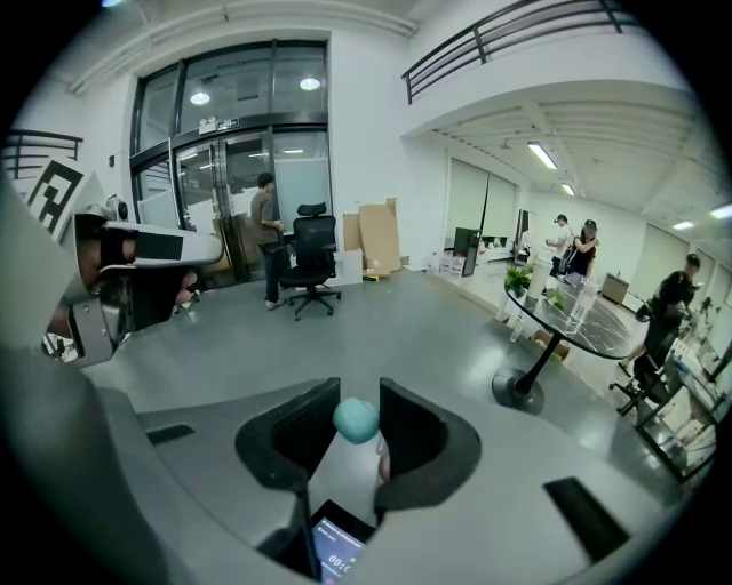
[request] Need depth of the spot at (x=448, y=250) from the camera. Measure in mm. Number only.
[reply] 3674
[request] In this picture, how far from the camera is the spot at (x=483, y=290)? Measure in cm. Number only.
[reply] 279.8
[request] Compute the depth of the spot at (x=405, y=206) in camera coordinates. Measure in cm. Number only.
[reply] 283.9
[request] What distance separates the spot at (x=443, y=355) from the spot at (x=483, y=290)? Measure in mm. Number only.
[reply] 2184
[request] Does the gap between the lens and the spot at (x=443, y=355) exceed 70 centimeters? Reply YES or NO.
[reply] YES.
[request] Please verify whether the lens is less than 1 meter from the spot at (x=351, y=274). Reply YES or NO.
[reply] NO.
